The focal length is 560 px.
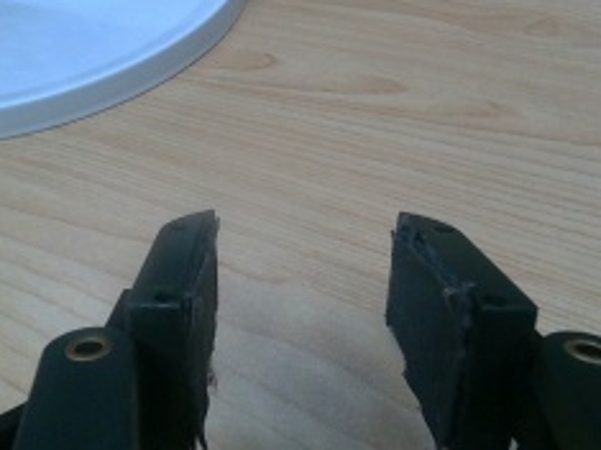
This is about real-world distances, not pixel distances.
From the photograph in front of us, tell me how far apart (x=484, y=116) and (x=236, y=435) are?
0.435 feet

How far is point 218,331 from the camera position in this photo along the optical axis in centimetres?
13.6

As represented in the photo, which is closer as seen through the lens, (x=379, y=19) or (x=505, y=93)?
(x=505, y=93)

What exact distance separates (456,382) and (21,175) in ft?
0.513

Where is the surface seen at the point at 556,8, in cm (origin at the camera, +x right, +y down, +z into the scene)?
(10.3, -8.8, 23.7)

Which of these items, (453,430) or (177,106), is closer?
(453,430)

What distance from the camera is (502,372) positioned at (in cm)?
7.6

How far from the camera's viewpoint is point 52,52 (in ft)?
0.687

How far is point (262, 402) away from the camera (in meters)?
0.124

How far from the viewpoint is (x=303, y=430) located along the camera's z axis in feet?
0.393

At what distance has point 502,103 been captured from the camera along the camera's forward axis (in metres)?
0.196

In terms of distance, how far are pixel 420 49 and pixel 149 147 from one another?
11.1 cm

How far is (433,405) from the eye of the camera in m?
0.084

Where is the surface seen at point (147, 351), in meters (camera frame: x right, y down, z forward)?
(-0.021, 0.017, 0.072)

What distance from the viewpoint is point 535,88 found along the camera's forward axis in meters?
0.201

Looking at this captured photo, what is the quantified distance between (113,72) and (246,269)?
0.097m

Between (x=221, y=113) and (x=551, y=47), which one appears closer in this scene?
(x=221, y=113)

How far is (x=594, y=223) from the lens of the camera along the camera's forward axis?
159 millimetres

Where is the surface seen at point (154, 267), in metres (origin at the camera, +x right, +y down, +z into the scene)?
(-0.022, 0.006, 0.081)

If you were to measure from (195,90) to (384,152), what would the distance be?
75 mm

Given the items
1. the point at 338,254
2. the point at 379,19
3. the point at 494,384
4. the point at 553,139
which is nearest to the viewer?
the point at 494,384

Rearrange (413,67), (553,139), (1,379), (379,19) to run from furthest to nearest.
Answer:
1. (379,19)
2. (413,67)
3. (553,139)
4. (1,379)

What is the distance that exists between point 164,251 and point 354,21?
0.589 feet
